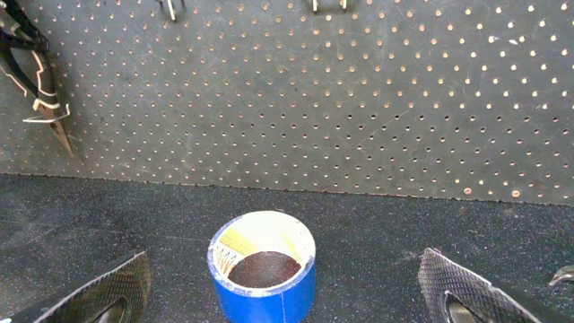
Horizontal move in the image needed to bring the tape roll at pixel x=263, y=264 to the pliers at pixel x=40, y=85: left.
The vertical direction in the picture that takes the tape roll at pixel x=263, y=264 to the pliers at pixel x=40, y=85 is up.
